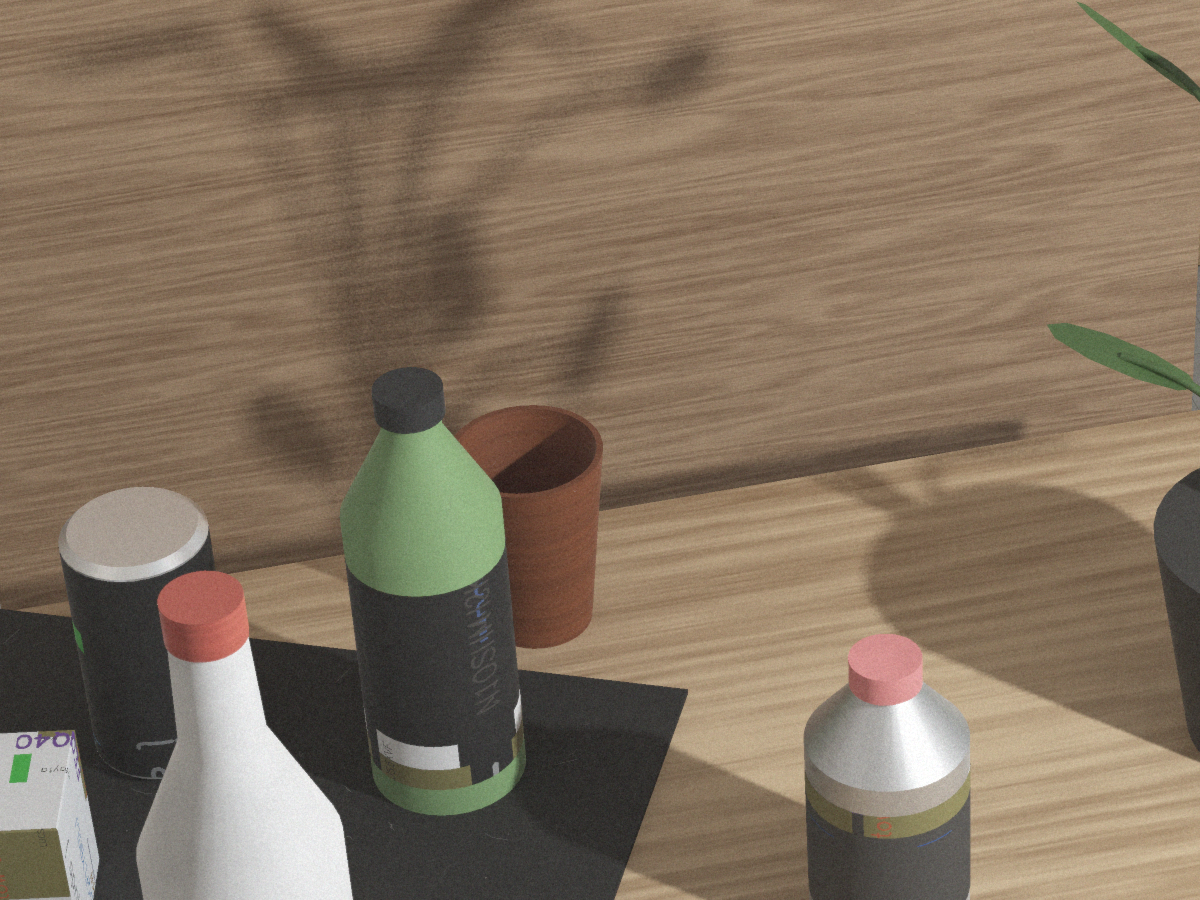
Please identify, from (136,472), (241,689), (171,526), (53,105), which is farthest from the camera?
(136,472)

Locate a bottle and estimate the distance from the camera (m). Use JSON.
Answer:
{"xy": [431, 609], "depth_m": 1.542}

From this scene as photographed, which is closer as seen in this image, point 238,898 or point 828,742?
point 238,898

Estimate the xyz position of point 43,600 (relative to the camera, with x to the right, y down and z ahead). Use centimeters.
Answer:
(-33.1, 9.0, 216.6)

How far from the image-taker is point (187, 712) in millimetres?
1278

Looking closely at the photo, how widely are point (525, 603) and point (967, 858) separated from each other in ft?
0.888

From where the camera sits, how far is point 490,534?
1.541 meters

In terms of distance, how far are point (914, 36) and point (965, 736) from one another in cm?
67.2

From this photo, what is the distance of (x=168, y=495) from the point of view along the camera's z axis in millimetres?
1610

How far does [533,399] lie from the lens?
7.062 ft

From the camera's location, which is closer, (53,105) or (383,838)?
(383,838)

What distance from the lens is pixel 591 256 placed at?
2.102 meters

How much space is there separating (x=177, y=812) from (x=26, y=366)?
0.810 m

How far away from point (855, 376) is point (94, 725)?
690 millimetres

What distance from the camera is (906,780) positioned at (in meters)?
1.467

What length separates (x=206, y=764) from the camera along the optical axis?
50.72 inches

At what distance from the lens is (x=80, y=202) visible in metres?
2.015

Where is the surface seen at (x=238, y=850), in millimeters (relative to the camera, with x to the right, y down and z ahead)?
(-129, 143, 1295)
